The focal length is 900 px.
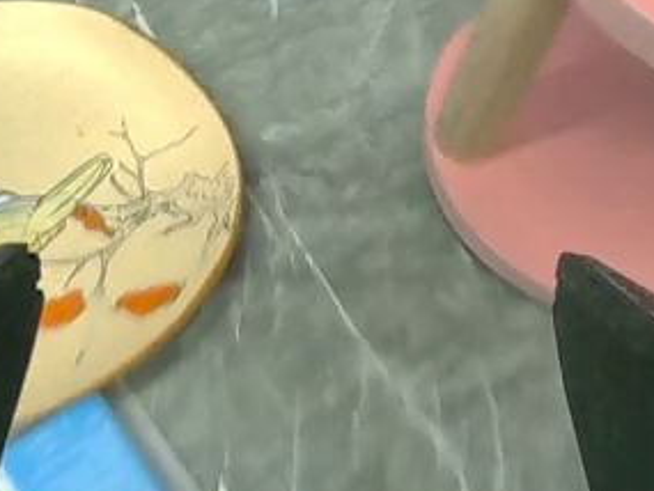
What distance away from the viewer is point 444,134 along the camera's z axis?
1.330 ft

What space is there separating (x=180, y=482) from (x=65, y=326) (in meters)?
0.079

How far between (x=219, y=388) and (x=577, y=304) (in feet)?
0.880

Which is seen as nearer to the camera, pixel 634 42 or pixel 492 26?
pixel 634 42

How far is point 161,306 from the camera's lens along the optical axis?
378 mm

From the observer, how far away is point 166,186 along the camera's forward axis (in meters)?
0.407

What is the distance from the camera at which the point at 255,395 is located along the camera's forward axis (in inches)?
15.20

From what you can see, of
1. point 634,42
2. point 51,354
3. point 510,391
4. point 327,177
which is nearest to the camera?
point 634,42

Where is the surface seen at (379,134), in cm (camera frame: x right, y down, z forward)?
(2.6, -5.6, 44.4)

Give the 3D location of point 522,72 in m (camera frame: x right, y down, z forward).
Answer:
(0.077, -0.069, 0.351)

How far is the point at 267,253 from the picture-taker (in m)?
0.413

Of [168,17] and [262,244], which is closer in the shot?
[262,244]

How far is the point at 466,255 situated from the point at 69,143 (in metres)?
0.192

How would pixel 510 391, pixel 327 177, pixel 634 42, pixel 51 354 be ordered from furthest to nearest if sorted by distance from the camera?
pixel 327 177 > pixel 510 391 > pixel 51 354 > pixel 634 42

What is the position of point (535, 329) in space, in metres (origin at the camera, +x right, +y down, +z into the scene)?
(0.094, 0.037, 0.410)

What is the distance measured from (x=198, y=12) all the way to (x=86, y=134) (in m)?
0.096

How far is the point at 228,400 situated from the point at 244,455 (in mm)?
24

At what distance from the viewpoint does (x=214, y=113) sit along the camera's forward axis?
1.352ft

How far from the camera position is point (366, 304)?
0.407m

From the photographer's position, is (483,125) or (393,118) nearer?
(483,125)

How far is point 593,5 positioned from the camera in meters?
0.256

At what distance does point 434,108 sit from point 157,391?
0.584ft

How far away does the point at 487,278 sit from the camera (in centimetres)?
41.8
